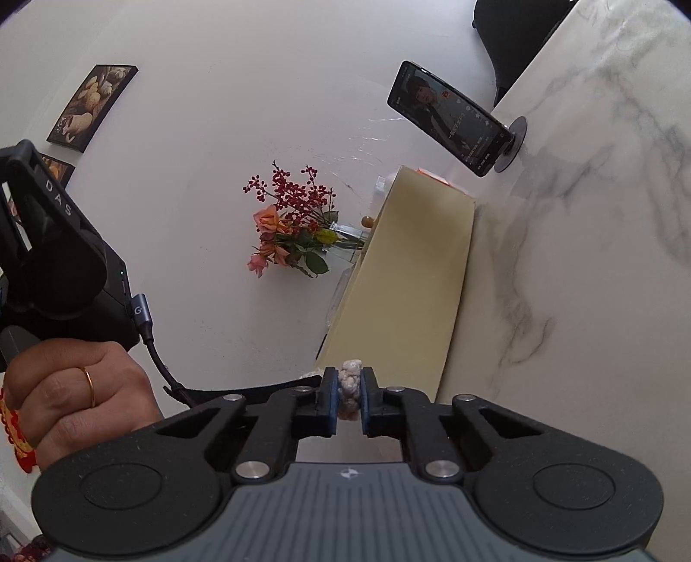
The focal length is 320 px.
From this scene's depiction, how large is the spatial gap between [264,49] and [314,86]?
0.281 meters

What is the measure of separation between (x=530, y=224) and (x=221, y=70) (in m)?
1.126

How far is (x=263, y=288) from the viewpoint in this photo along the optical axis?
0.826m

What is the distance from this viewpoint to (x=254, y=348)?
2.692 ft

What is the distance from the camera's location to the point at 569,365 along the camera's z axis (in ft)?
0.475

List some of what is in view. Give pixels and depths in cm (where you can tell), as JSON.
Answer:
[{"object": "round stand", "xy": [512, 148]}, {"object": "ring", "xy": [91, 387]}, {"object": "pale yellow box", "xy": [406, 277], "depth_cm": 33.8}, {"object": "white marble table", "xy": [582, 259], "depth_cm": 16.3}]

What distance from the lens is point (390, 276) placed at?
33.4 centimetres

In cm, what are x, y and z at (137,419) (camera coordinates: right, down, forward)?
(-10.8, 6.1, 13.1)

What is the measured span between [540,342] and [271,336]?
0.722 metres

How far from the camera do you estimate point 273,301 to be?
0.826 meters

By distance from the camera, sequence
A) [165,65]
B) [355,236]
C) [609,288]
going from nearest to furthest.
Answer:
[609,288], [355,236], [165,65]

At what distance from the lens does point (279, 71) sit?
85.9 centimetres

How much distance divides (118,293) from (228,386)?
72.2 centimetres

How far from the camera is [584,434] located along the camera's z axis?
0.371 feet

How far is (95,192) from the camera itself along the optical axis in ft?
2.717

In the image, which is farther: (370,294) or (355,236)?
(355,236)

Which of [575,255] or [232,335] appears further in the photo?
[232,335]

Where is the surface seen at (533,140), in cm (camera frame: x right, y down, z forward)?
(20.4, -17.6, 28.3)
